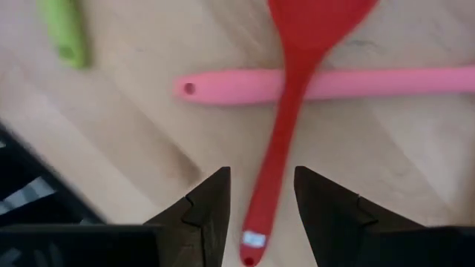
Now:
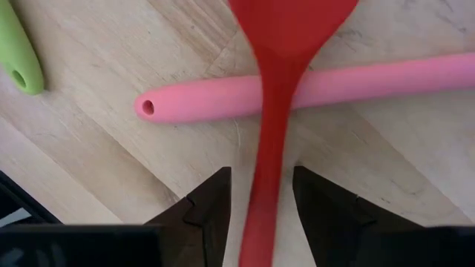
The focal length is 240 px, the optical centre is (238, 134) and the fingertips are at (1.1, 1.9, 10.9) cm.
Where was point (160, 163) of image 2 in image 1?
[189, 141]
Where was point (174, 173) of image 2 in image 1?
[200, 151]
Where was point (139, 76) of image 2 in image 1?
[181, 61]
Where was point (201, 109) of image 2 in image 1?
[237, 94]
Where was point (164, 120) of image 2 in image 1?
[202, 101]
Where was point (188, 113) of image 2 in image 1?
[225, 97]
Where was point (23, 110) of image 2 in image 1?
[61, 84]
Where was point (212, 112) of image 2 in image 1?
[246, 97]
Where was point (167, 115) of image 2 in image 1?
[205, 97]
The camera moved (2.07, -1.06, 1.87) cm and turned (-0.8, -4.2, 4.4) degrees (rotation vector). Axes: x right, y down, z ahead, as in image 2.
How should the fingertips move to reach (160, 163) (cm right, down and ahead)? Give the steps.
Match in image 1: (189, 141)
Lens distortion: small
Corrected for the turn = (189, 141) rotated by (0.8, 4.2, -4.4) degrees = (208, 141)
Disparity in x = 208 - 160 = 48 px
Pixels from centre = 208 - 238 = -30 px
Depth = (focal length * move right - pixels from centre * move ahead) / disparity = (240 * 2.07 - (-30) * 1.87) / 48 = (496.8 - (-56.1)) / 48 = 552.9 / 48 = 11.5 cm
Right of the camera = (x - centre x) * depth / focal length = (160 - 238) * 11.5 / 240 = -3.7 cm
Down from the camera = (y - centre y) * depth / focal length = (163 - 134) * 11.5 / 240 = 1.4 cm
Offset = (right, down, depth) - fingertips = (-3.7, 1.4, 11.5) - (1.1, 1.9, 10.9) = (-4.8, -0.5, 0.6) cm
Between the fingers? maybe
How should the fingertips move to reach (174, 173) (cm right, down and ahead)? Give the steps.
Match in image 1: (200, 151)
Lens distortion: small
Corrected for the turn = (200, 151) rotated by (0.8, 4.2, -4.4) degrees = (219, 150)
Disparity in x = 219 - 174 = 45 px
Pixels from centre = 219 - 238 = -19 px
Depth = (focal length * move right - pixels from centre * move ahead) / disparity = (240 * 2.07 - (-19) * 1.87) / 45 = (496.8 - (-35.53)) / 45 = 532.33 / 45 = 11.8 cm
Right of the camera = (x - centre x) * depth / focal length = (174 - 238) * 11.8 / 240 = -3.1 cm
Down from the camera = (y - centre y) * depth / focal length = (173 - 134) * 11.8 / 240 = 1.9 cm
Offset = (right, down, depth) - fingertips = (-3.1, 1.9, 11.8) - (1.1, 1.9, 10.9) = (-4.2, 0.0, 0.9) cm
Between the fingers? maybe
